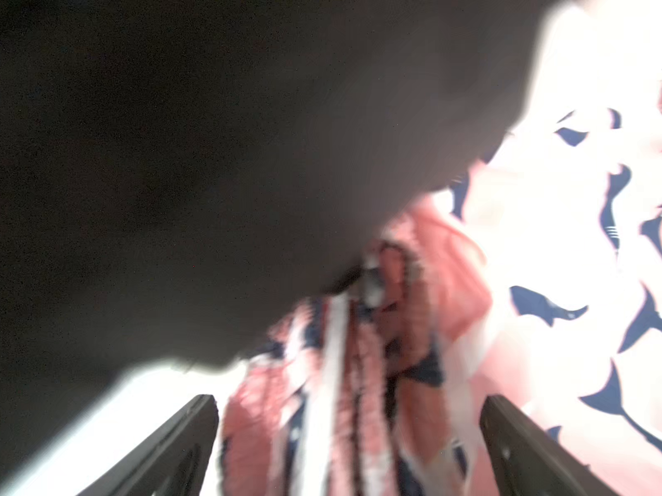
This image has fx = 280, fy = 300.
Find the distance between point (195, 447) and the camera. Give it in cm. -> 8.6 cm
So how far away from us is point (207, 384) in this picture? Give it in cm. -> 13.2 cm
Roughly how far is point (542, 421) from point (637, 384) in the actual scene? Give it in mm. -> 77 mm
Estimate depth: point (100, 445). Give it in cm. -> 11.7 cm
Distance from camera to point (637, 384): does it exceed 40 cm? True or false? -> false
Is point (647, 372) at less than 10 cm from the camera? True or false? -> false
